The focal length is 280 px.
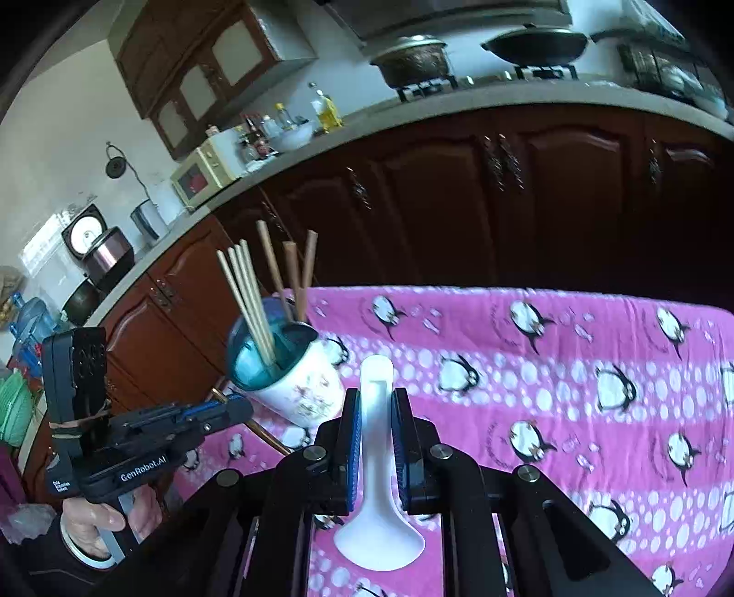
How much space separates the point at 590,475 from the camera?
17.6cm

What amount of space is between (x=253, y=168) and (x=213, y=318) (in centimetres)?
68.8

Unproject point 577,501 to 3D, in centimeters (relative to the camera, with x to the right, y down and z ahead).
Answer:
(18.7, 15.8, 16.6)

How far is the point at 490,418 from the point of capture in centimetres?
26.9

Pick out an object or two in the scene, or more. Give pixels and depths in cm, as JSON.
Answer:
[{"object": "dark cabinets", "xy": [459, 193], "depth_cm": 65.8}, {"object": "white spoon", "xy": [377, 482], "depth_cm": 11.4}]

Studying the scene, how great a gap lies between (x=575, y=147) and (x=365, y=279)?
2.736ft

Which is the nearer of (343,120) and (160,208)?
(343,120)

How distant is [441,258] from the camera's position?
84.7 cm

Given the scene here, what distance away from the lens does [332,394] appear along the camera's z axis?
34.6 centimetres

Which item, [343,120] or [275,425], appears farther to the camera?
[343,120]

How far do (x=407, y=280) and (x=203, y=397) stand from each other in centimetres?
104.2

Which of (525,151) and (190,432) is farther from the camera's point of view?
(525,151)

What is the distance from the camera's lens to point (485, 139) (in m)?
0.516

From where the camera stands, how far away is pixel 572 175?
47.1cm

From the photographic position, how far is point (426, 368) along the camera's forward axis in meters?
0.346

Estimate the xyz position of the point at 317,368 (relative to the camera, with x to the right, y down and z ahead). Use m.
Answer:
(-0.058, 0.047, 0.309)

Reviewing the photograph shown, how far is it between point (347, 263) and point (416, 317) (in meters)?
0.709

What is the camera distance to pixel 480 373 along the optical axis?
0.307 metres
